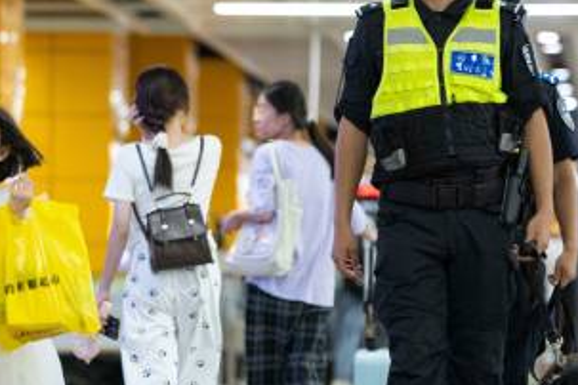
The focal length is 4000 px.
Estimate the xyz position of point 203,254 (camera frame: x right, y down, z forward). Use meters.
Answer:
(-0.32, 0.23, 14.73)

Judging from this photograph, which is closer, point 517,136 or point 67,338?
point 517,136

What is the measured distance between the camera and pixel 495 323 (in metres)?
11.6

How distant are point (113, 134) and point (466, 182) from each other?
41.1m

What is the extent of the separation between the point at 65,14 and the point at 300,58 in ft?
26.4

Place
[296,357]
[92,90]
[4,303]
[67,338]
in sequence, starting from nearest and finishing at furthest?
[4,303]
[296,357]
[67,338]
[92,90]

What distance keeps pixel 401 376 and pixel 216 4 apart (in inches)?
1216

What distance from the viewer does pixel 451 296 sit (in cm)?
1159

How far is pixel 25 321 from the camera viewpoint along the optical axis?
36.5ft

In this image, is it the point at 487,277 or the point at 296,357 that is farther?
the point at 296,357

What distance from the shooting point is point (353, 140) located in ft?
38.9

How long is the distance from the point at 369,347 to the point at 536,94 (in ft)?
20.0

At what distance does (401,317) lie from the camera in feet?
37.5

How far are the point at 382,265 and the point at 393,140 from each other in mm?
393

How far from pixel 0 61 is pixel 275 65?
1779cm

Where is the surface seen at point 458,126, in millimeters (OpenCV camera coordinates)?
(482, -187, 11349)

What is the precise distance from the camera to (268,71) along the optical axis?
201 ft

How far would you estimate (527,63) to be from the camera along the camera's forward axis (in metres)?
11.6

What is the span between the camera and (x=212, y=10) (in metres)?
43.0

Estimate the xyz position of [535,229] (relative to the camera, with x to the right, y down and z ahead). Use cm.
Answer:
(72, 11, 1165)

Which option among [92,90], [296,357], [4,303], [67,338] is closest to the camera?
[4,303]

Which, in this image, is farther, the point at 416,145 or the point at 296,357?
the point at 296,357

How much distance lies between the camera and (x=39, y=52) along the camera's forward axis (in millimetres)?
52728
